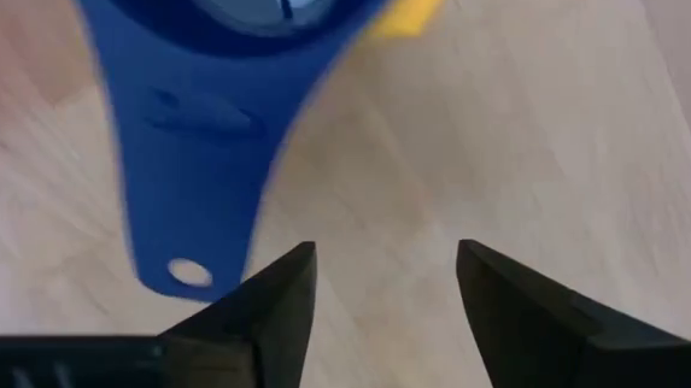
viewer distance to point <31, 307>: 14.2 centimetres
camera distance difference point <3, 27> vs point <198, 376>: 7.9 centimetres
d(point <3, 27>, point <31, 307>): 9.5 centimetres
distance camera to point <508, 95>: 12.9 centimetres
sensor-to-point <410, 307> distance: 14.6 centimetres
